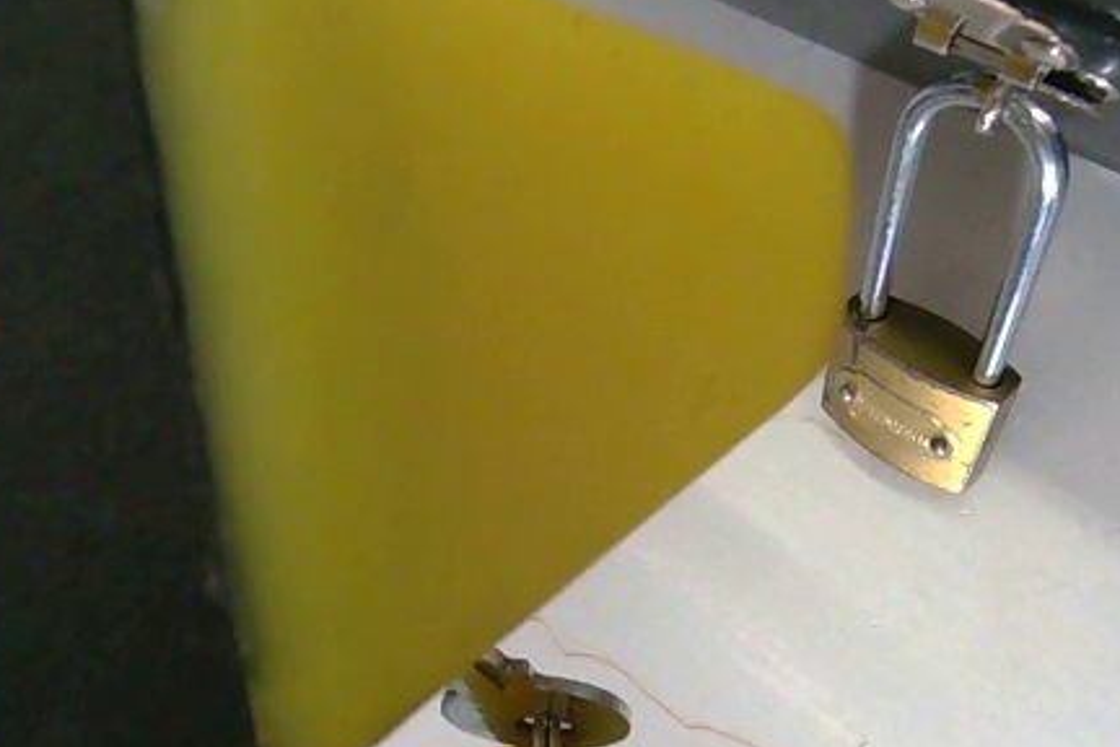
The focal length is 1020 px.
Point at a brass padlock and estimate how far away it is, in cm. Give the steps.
Pixel: (916, 390)
Opposite edges: (868, 256), (1025, 301)
Size in pixels = √((1025 − 868)² + (301 − 256)²) = 163 px
True size ≈ 2.5 cm
Depth = focal length × true size ÷ size in pixels = 1020 × 2.5 ÷ 163 = 15.6 cm
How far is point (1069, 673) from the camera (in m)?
0.17
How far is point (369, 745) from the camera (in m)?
0.04
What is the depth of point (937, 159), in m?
0.18
